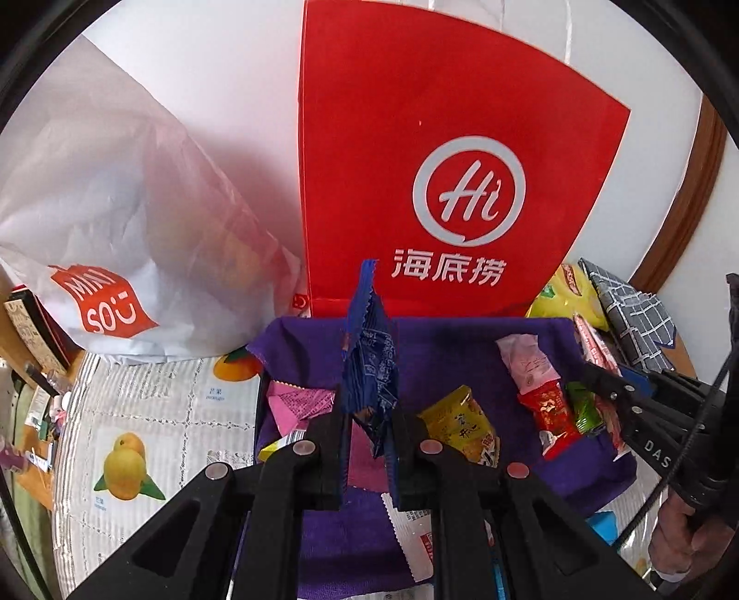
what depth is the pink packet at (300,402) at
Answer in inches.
That's 7.3 in.
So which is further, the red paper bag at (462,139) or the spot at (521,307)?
The spot at (521,307) is the farther one.
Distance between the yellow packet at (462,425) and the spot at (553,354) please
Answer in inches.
7.1 in
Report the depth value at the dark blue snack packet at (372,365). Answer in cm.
The dark blue snack packet at (372,365) sits about 9.4 cm away.
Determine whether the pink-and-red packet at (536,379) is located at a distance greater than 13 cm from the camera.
Yep.
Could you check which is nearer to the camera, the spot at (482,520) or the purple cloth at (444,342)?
That's the spot at (482,520).
